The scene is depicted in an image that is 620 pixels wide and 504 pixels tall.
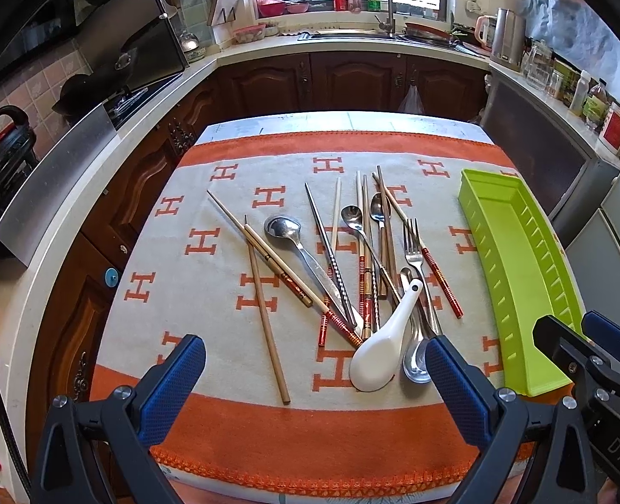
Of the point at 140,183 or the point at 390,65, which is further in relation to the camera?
the point at 390,65

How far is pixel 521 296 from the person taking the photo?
23.7 cm

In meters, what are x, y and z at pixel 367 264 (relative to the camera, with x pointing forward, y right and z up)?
(0.283, 0.063, -0.014)

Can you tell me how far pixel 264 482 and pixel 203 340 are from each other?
159 mm

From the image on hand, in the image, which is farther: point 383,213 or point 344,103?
point 344,103

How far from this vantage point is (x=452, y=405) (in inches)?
2.93

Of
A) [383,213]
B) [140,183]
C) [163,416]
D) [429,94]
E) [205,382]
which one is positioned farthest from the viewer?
[429,94]

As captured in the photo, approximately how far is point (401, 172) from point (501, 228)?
17.6cm

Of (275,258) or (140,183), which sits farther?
(140,183)

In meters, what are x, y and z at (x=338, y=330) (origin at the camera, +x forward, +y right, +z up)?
(0.247, 0.028, -0.077)

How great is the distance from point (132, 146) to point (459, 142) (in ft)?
2.19

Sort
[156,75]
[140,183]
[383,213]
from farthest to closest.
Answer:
1. [156,75]
2. [140,183]
3. [383,213]

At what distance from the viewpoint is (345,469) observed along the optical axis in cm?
16.7

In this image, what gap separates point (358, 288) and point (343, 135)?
0.32 m

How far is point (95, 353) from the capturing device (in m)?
0.33

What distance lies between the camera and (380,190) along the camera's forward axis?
1.113ft

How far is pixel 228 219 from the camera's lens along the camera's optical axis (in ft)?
1.14

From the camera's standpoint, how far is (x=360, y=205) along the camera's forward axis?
1.101 ft

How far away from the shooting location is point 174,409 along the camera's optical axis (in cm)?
7.3

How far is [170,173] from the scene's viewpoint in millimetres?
595

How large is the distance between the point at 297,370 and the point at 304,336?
0.114 feet

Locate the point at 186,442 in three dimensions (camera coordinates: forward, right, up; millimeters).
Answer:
(184, -122, -185)

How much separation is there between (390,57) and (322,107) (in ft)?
1.14
